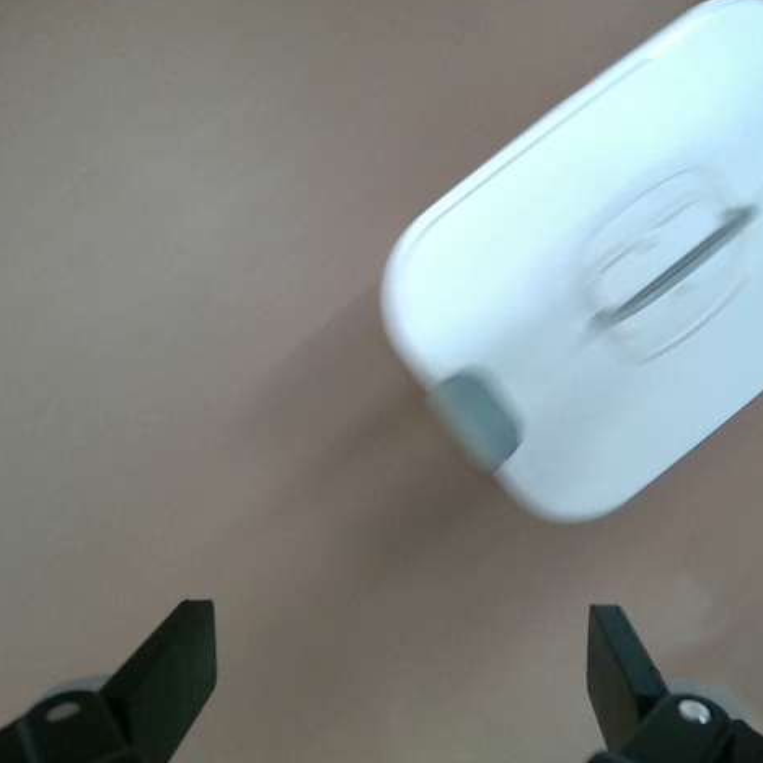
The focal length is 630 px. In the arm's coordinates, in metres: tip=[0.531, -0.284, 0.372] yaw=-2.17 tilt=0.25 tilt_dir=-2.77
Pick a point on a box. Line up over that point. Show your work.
Box: pixel (652, 258)
Where the gripper would land: (340, 364)
Gap right in the image ≈ 0.199 m
Gap up in the image ≈ 0.080 m
Image right, in the arm's axes = (cos(yaw), sin(yaw)) = (cos(-2.17), sin(-2.17)) = (-0.564, -0.826)
Image up, in the arm's axes = (-sin(yaw), cos(yaw)) = (0.826, -0.564)
Move = gap right × image right + gap up × image up = 0.199 × (-0.564, -0.826) + 0.080 × (0.826, -0.564) = (-0.046, -0.209) m
Target = tip + move = (0.531, -0.284) + (-0.046, -0.209) = (0.485, -0.493) m
Length of the move = √((-0.046)² + (-0.209)²) = 0.214 m
Lined up to begin with (within 0.02 m)? 0.214 ≥ 0.02, so no
